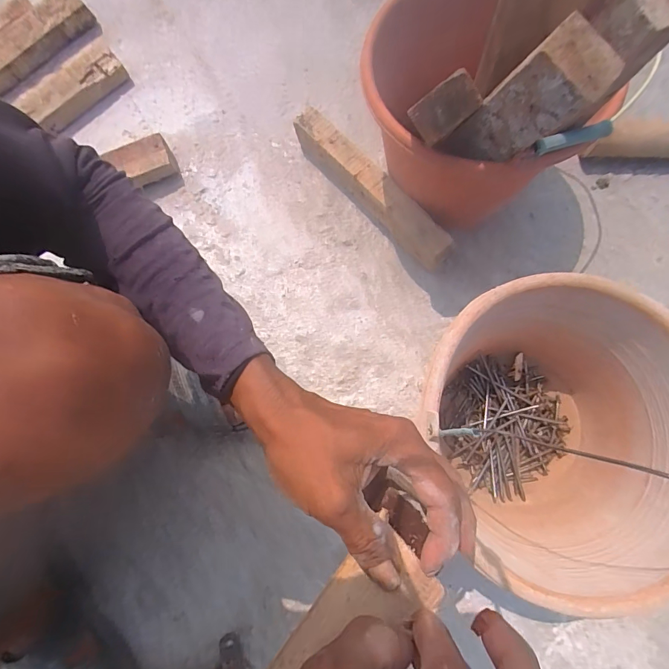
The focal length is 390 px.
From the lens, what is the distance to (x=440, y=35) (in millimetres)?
545

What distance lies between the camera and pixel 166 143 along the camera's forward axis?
66.3 cm

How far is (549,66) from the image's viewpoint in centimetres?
27.6

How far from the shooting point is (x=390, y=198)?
0.558 meters

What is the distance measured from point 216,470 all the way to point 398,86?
0.652m

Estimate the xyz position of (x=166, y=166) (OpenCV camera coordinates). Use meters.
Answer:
(-0.268, -0.269, 0.624)

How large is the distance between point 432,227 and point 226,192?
34.2cm

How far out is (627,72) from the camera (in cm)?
31.0

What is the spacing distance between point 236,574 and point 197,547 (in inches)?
2.56

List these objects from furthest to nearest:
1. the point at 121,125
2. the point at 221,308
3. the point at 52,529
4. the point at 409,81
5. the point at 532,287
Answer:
the point at 121,125 > the point at 409,81 > the point at 52,529 > the point at 532,287 > the point at 221,308

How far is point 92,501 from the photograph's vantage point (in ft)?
1.731

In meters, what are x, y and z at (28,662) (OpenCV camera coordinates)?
(-0.348, 0.372, 0.443)

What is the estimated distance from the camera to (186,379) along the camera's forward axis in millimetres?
517

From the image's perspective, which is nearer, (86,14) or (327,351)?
(327,351)

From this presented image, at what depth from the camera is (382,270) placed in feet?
1.971

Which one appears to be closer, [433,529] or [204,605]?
[433,529]

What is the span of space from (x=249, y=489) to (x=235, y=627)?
17.0cm

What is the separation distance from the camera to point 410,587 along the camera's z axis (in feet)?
0.728

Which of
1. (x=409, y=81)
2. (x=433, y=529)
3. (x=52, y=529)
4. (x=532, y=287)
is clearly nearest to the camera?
(x=433, y=529)

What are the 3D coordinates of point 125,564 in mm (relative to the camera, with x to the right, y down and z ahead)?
(-277, 305, 518)

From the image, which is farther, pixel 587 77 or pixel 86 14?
pixel 86 14

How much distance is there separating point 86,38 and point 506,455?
1004 mm

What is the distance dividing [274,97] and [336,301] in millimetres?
420
